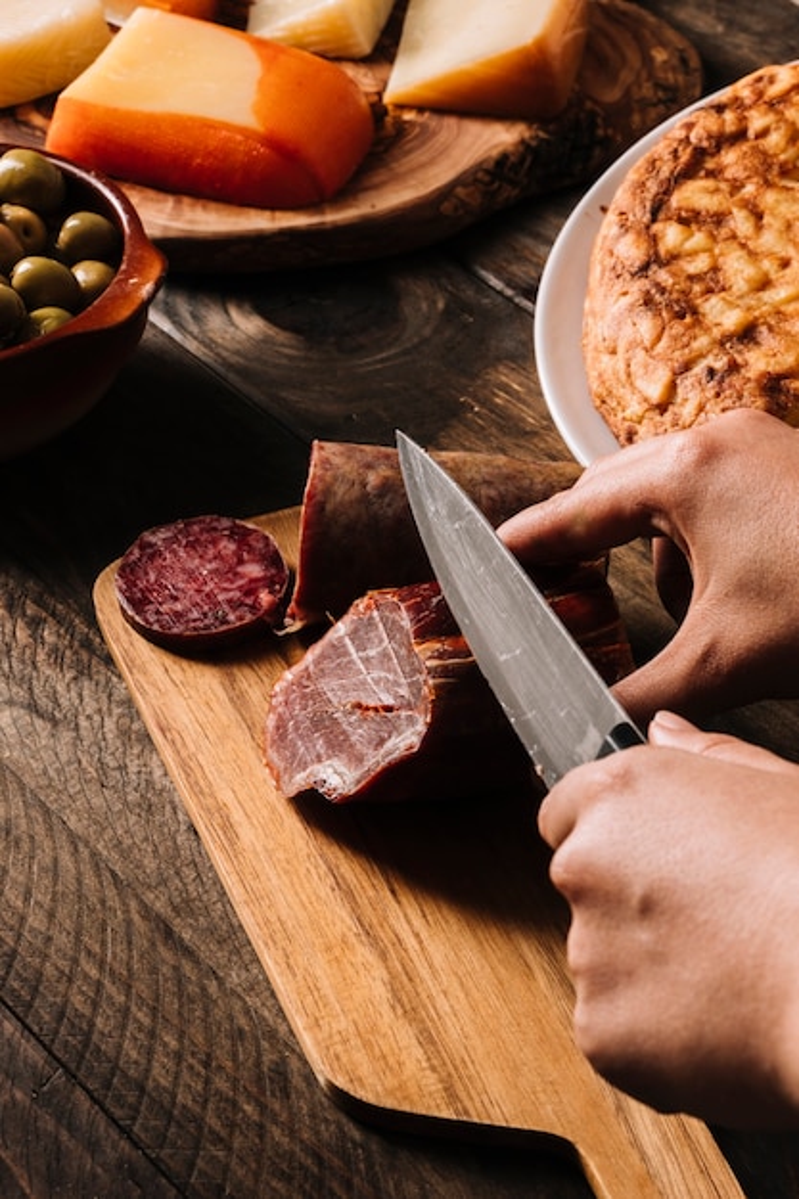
Measured across, the green olive at (46, 284) comes to 2.4 centimetres.
A gripper closing on the cured meat at (414, 700) needs an opening of about 7.7 centimetres.
To grasp the round meat slice at (202, 583), the gripper must open about 6.7 centimetres.
Physically, the orange cheese slice at (215, 115) is about 14.9 centimetres in length.
The depth of the knife is 75.3 centimetres.
A gripper closing on the knife needs an opening of about 3.0 centimetres.
